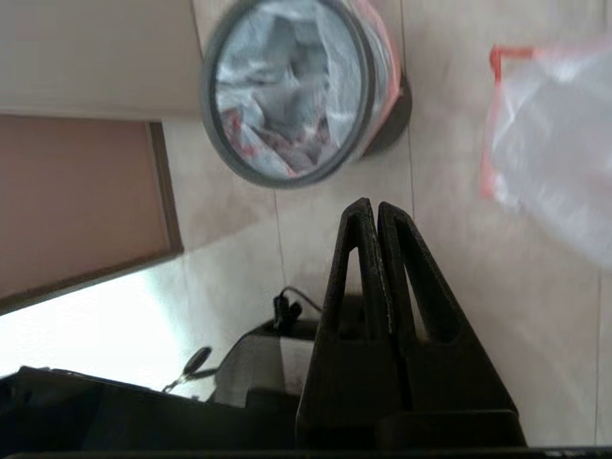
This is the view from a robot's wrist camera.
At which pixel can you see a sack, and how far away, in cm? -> [603, 159], 46.3 cm
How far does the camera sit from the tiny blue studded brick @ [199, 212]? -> I can't tell, because I don't see any tiny blue studded brick.
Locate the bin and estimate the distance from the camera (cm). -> [210, 108], 58.3 cm
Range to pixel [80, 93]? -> Close to 70.0 cm.
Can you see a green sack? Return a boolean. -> false
